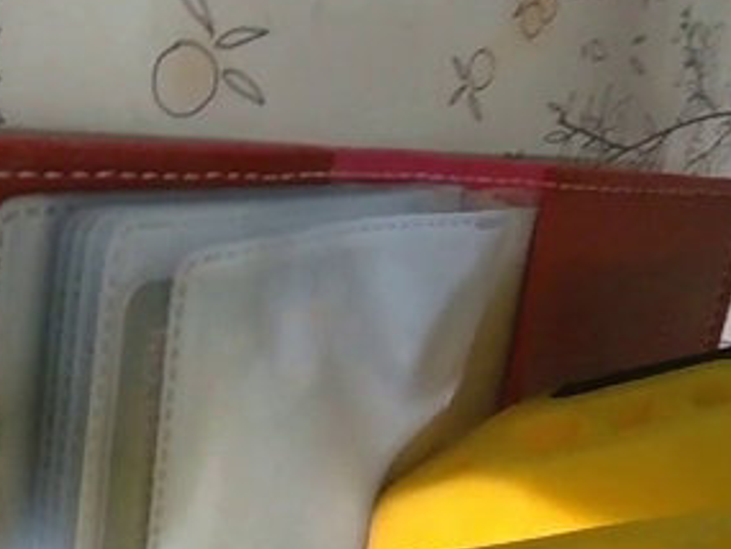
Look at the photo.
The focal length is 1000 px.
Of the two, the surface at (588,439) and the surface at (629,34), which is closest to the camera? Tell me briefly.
The surface at (588,439) is nearer the lens.

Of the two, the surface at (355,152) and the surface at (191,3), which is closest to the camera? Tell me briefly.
The surface at (191,3) is nearer the lens.

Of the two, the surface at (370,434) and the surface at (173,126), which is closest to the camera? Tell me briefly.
The surface at (173,126) is nearer the lens.

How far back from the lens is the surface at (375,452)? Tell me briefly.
Somewhere near 13.4 cm.

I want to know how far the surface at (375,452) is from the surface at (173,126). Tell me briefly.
I get 5.3 cm.

